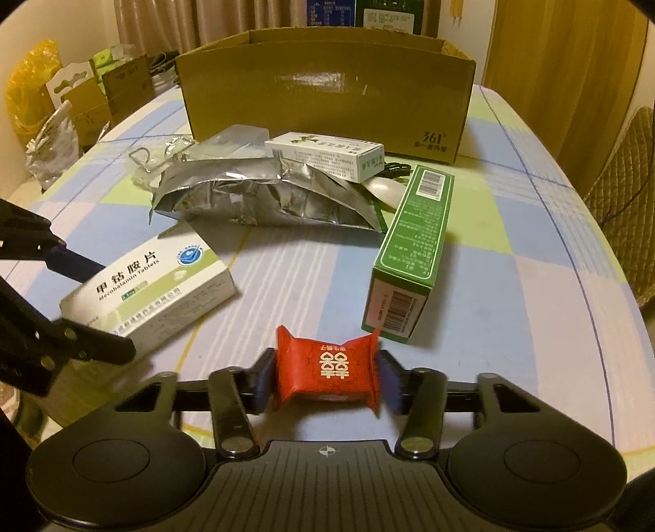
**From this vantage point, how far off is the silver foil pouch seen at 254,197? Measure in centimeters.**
20.6 centimeters.

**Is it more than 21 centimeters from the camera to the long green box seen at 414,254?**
No.

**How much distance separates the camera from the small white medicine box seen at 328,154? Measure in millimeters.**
250 millimeters.

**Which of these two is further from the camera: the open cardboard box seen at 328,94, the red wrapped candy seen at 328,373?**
The open cardboard box.

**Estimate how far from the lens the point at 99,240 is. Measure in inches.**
9.4 inches.

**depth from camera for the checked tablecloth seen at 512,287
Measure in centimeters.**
20.4 centimeters.

